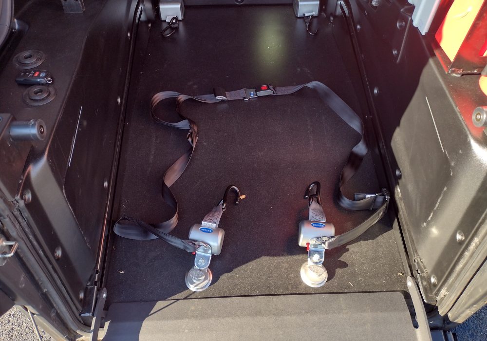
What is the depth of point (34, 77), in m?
1.005
